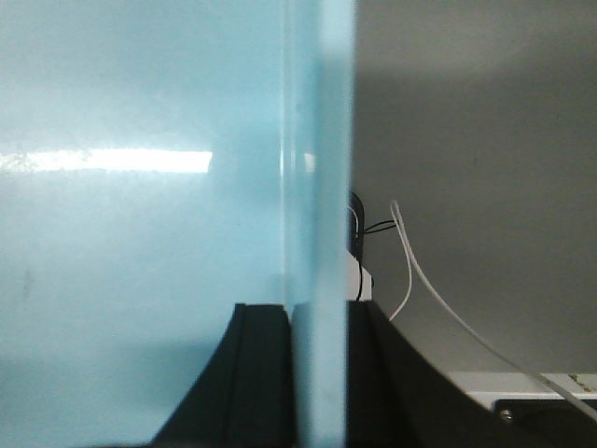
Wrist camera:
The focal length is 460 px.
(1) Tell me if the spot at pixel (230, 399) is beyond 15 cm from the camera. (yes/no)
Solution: No.
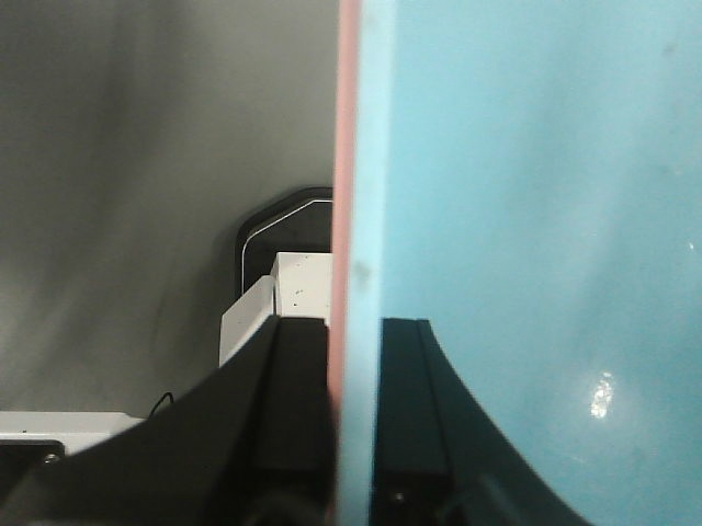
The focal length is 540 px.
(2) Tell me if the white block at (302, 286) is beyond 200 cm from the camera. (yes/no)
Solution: No.
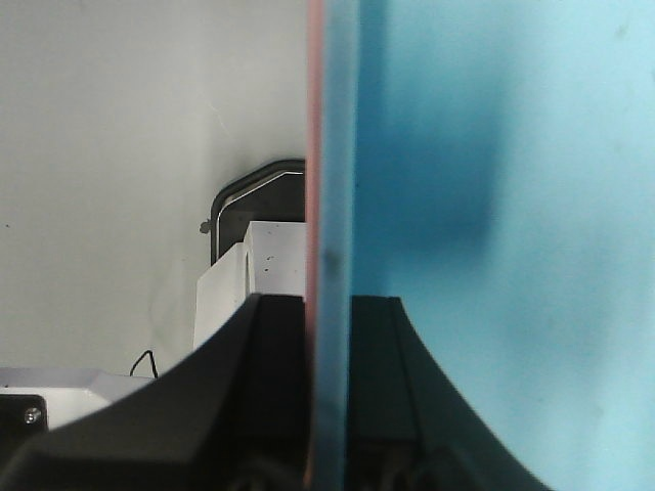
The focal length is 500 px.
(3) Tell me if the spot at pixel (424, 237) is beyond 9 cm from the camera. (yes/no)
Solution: Yes.
